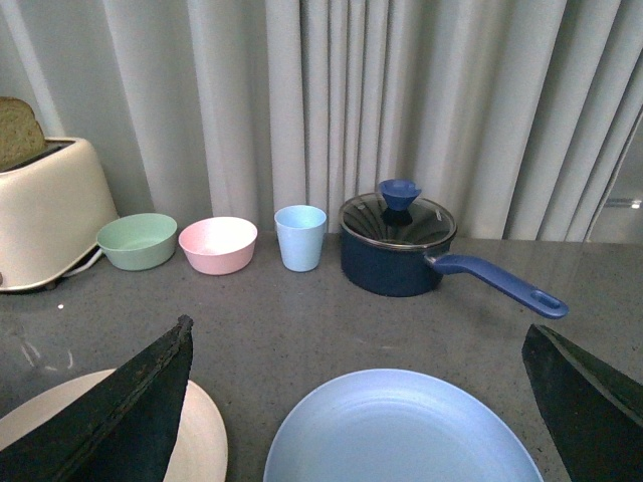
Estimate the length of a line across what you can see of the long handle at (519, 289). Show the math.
Physical span ≈ 16.0 cm
Edges: (437, 256), (568, 310)
Span in pixels = √((568 − 437)² + (310 − 256)²) = 142 px
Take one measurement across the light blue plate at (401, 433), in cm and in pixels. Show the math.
Physical span ≈ 20.1 cm
Edges: (281, 425), (506, 425)
Span in pixels = 506 − 281 = 225 px
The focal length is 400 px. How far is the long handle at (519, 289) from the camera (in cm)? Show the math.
Distance from the camera = focal length × physical span / span in pixels = 400 × 16.0 / 142 = 45.1 cm
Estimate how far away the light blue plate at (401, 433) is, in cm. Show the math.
Distance from the camera = focal length × physical span / span in pixels = 400 × 20.1 / 225 = 35.7 cm
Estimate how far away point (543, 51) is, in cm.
51.6
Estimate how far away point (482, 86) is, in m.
0.583
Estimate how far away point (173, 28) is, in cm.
57.1
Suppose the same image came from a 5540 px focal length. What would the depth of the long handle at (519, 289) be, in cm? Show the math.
Distance from the camera = focal length × physical span / span in pixels = 5540 × 16.0 / 142 = 624.2 cm
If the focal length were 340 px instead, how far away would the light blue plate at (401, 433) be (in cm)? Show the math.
Distance from the camera = focal length × physical span / span in pixels = 340 × 20.1 / 225 = 30.4 cm
